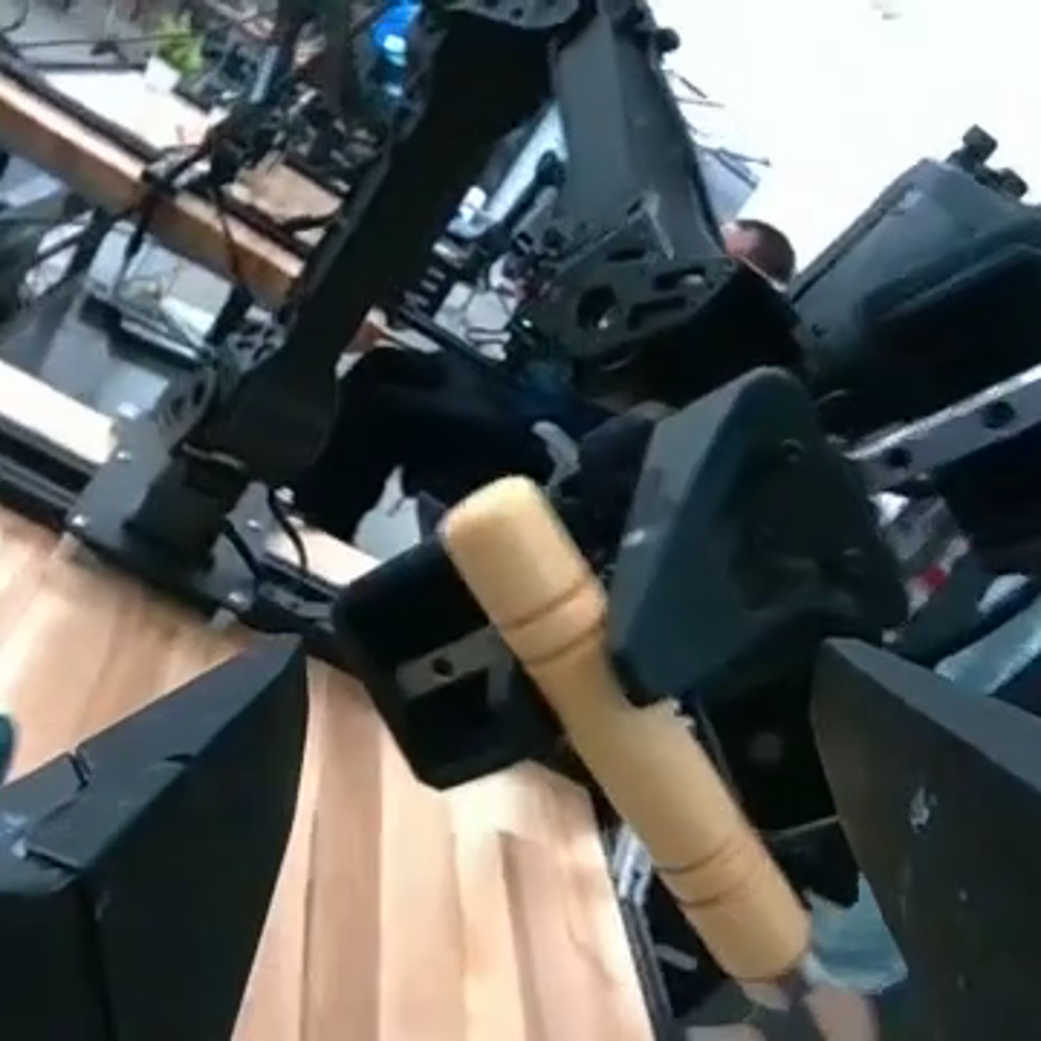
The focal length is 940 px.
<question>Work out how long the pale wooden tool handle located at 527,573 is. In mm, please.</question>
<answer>93 millimetres</answer>
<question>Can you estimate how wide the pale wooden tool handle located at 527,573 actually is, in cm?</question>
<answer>1.8 centimetres</answer>
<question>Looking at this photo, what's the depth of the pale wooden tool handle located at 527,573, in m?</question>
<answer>0.152 metres</answer>
